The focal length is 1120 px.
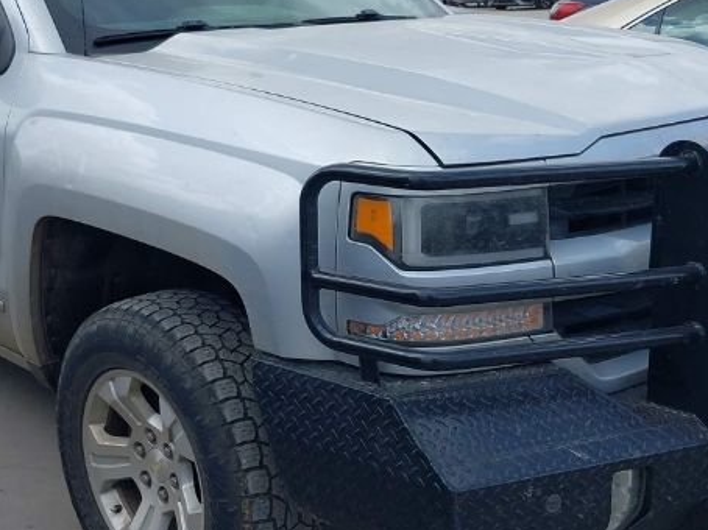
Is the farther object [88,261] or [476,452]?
[88,261]

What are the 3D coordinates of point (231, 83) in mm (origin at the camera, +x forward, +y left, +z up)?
(2573, 285, 423)

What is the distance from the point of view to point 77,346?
2.74 meters

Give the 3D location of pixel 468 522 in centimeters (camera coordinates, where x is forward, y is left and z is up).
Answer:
(207, -21, -47)

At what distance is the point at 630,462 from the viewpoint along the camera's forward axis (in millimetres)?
2189

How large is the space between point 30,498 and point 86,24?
4.77 feet

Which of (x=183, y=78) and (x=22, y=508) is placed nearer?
(x=183, y=78)

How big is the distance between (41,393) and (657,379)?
8.46ft

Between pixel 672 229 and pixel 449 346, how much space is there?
524mm

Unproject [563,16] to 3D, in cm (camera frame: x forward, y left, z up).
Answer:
(843, -157, 187)

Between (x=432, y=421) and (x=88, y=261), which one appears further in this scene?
(x=88, y=261)

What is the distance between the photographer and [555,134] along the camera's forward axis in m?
2.31

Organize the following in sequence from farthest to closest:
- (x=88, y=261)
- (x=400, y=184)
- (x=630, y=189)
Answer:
(x=88, y=261)
(x=630, y=189)
(x=400, y=184)

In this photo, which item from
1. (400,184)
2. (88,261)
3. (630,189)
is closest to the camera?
(400,184)

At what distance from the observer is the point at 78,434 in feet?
9.31

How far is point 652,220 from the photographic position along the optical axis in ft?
7.81

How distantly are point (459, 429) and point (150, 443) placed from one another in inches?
34.3

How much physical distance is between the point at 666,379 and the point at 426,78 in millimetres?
850

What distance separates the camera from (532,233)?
227cm

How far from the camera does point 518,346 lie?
221 centimetres

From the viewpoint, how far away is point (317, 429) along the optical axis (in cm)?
221

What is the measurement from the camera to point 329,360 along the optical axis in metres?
2.26

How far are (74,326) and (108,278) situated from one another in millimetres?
187
